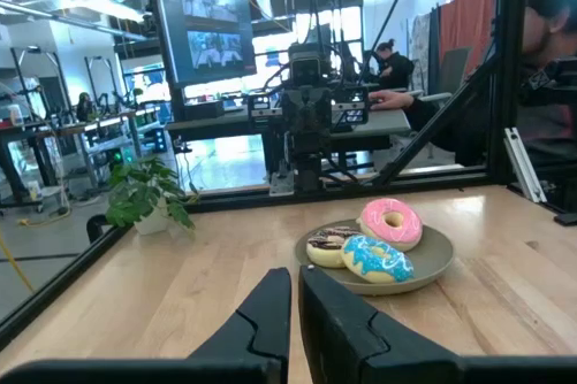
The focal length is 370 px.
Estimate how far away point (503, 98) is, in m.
0.63
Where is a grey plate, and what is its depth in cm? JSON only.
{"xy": [432, 254], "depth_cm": 44.8}
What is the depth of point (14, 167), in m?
3.33
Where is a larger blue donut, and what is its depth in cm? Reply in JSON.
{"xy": [376, 262], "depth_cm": 39.5}
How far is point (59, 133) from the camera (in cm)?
321.6
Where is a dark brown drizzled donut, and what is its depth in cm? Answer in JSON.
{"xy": [319, 242], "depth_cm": 48.7}
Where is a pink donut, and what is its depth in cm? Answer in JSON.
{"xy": [388, 220], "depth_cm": 49.4}
